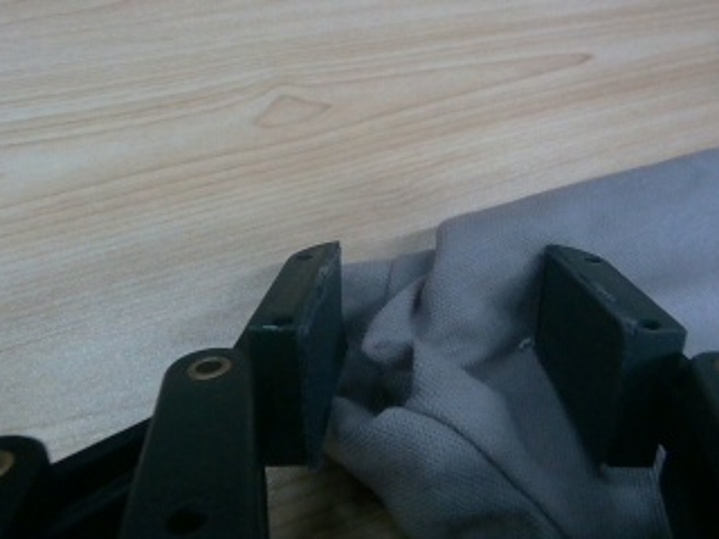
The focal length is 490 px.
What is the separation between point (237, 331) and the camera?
112 mm

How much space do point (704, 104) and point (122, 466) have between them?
0.187 metres

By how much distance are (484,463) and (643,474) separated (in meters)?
0.027

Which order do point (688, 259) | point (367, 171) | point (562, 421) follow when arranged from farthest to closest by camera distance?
1. point (367, 171)
2. point (688, 259)
3. point (562, 421)

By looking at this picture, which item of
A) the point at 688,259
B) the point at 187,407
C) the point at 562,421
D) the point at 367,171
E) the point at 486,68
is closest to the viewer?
the point at 187,407

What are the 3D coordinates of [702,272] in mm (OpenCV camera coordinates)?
(81, 1, 108)

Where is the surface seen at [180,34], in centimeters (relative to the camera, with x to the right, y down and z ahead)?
(-5.5, -7.3, 15.5)

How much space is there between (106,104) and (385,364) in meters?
0.110

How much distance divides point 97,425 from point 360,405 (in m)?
0.055

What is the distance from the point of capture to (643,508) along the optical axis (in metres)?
0.077

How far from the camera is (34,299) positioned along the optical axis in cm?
11.4

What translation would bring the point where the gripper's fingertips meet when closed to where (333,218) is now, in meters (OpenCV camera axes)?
(-0.025, -0.021, 0.014)

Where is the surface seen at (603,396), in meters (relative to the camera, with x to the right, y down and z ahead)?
(0.039, 0.020, 0.074)

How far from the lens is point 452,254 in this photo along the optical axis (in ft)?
0.325

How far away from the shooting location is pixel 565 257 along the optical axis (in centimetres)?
9.2

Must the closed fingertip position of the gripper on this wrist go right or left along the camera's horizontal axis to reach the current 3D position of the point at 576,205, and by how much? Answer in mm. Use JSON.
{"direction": "right", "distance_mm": 33}

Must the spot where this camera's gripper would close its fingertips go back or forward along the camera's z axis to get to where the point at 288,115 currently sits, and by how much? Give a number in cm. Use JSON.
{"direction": "forward", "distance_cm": 3.0}

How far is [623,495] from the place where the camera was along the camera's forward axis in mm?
78

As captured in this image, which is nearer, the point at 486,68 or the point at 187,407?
the point at 187,407

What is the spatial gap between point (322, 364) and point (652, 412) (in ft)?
0.171

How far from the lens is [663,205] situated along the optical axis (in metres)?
0.117

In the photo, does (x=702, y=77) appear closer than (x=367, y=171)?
No

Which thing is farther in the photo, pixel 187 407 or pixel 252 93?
pixel 252 93

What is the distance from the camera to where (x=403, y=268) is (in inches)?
4.03

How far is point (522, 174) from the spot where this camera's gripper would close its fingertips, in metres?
0.050

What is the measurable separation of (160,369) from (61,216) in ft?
0.159

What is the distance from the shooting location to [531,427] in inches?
3.36
